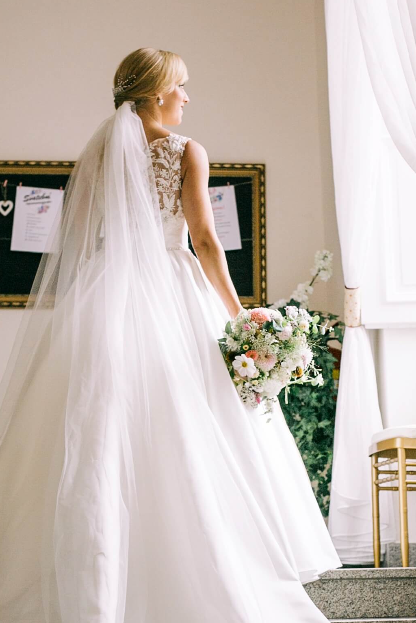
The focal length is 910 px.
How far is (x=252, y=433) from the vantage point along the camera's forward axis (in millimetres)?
2586

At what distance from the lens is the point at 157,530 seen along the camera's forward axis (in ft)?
7.47

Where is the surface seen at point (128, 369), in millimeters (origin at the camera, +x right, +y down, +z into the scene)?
(-216, 159, 2455)

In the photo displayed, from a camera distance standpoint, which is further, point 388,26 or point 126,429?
point 388,26

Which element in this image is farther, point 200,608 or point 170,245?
point 170,245

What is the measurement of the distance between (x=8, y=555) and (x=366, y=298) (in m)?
2.42

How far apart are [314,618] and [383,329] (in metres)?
2.18

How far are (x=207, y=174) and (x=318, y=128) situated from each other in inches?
93.5

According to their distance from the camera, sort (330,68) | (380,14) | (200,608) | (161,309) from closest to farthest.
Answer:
(200,608)
(161,309)
(380,14)
(330,68)

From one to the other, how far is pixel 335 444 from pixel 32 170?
216cm

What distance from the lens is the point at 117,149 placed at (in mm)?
2692

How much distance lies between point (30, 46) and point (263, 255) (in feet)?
5.58

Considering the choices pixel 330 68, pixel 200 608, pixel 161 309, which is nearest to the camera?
pixel 200 608

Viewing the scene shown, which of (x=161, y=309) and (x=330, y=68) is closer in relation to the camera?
(x=161, y=309)

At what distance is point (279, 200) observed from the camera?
195 inches

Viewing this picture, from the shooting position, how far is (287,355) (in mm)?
2638

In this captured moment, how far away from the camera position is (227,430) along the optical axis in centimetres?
257

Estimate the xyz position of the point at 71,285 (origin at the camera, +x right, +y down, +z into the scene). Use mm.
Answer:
(-399, -76, 2655)

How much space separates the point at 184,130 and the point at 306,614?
3.23 meters

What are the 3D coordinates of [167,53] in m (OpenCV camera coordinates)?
(-0.13, -0.82, 2.96)

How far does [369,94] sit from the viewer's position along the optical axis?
4170mm

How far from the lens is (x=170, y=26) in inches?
200

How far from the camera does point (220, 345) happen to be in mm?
2659
